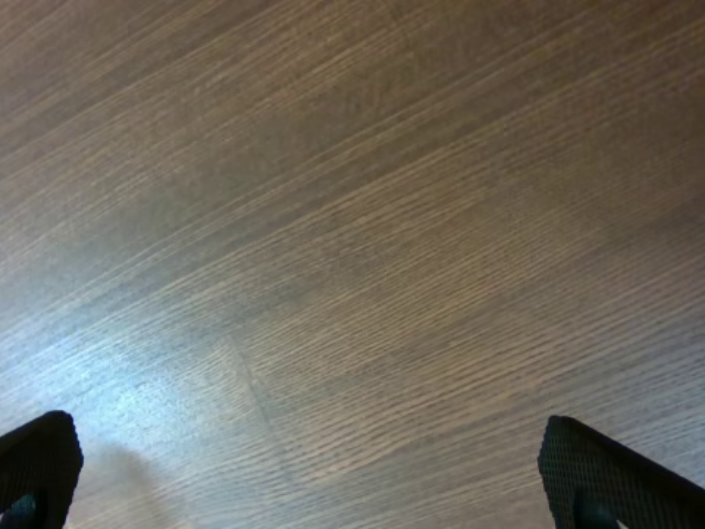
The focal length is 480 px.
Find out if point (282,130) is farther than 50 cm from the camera no
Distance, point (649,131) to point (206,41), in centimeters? Around 25.0 cm.
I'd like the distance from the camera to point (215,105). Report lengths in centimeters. Depth: 28.2 cm.
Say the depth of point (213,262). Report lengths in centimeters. Point (213,262) sits about 28.4 cm away.
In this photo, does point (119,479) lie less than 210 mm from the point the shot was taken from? no
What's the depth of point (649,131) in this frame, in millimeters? Looks like 253 mm.
